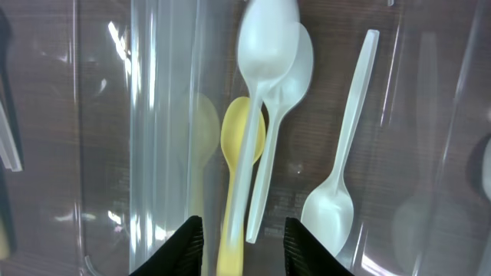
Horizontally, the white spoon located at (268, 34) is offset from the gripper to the right.
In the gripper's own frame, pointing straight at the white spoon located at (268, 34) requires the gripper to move up.
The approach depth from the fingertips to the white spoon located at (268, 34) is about 0.11 m.
